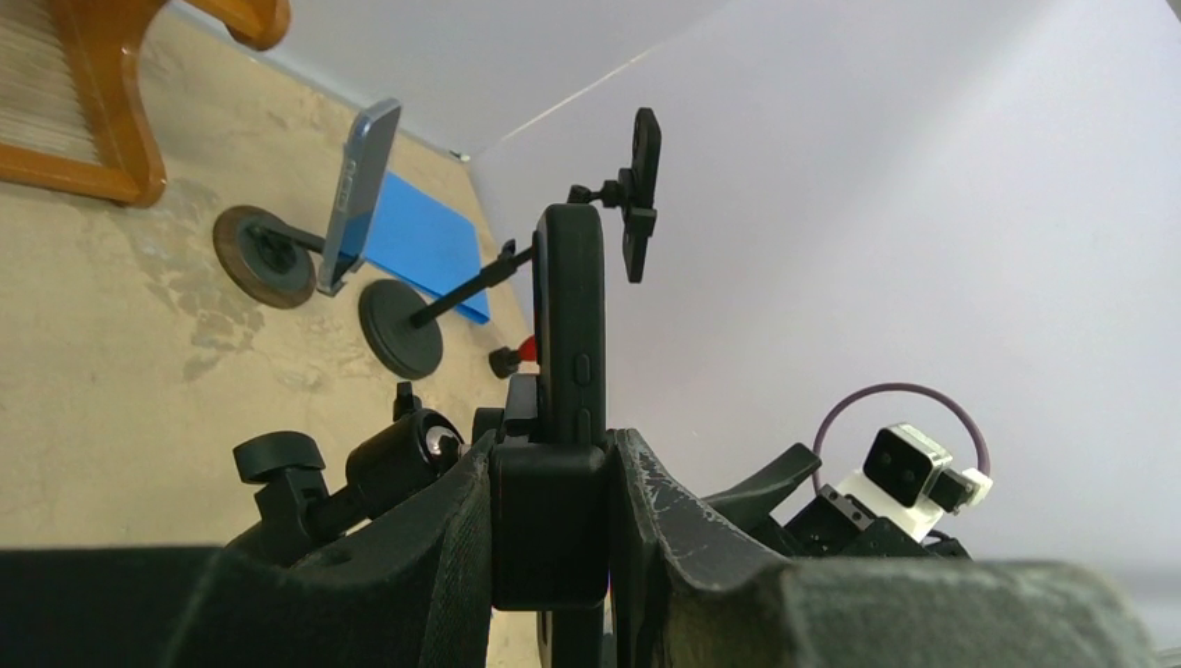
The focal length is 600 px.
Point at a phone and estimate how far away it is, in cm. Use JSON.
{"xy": [375, 125], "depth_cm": 40.9}
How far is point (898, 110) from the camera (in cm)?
81.9
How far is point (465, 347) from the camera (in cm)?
74.6
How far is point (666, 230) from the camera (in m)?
0.92
